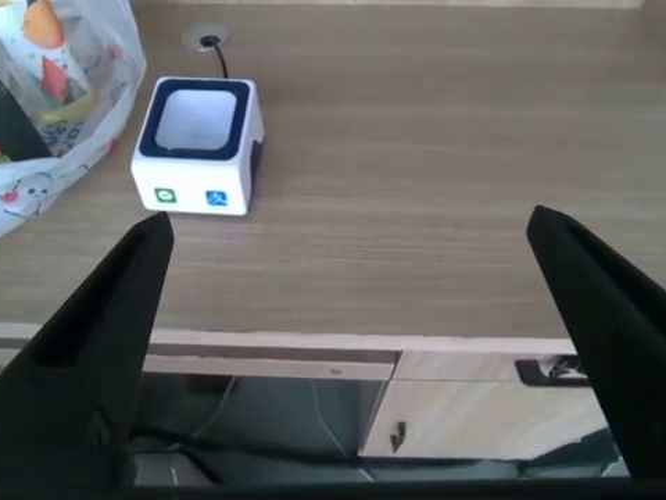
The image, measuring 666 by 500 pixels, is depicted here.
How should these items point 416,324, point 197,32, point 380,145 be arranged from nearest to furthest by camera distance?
point 416,324 → point 380,145 → point 197,32

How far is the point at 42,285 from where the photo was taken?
369 millimetres

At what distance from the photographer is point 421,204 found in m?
0.436

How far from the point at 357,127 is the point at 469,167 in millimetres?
125

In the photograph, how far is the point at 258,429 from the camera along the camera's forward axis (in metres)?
0.976

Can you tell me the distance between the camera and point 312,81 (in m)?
0.534

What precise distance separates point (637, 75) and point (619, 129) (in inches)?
4.59

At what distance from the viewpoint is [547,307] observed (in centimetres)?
38.3

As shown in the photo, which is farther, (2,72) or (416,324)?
(2,72)

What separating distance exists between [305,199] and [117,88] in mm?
267

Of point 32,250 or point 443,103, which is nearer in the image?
point 32,250

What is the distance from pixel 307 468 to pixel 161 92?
0.809 meters

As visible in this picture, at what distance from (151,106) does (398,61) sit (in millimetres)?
311

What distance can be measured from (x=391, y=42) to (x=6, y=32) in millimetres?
425

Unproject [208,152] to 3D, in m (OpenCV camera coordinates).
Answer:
(-0.104, -0.083, 0.376)

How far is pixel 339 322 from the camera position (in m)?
0.365

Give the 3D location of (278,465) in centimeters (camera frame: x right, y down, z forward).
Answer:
(-11.4, 44.9, 94.0)

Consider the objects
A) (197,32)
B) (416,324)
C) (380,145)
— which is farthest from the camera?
(197,32)

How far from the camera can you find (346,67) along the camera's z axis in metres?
0.552

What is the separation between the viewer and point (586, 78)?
1.835ft

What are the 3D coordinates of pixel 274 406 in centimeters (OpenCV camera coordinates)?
(-13.1, 34.6, 100.6)

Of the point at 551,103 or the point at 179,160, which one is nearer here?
the point at 179,160

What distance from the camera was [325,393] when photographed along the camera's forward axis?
40.48 inches
